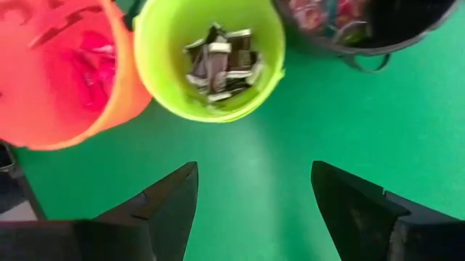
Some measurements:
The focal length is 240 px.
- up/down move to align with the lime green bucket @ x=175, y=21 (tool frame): up 7.9 cm
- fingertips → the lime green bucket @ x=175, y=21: 23.6 cm
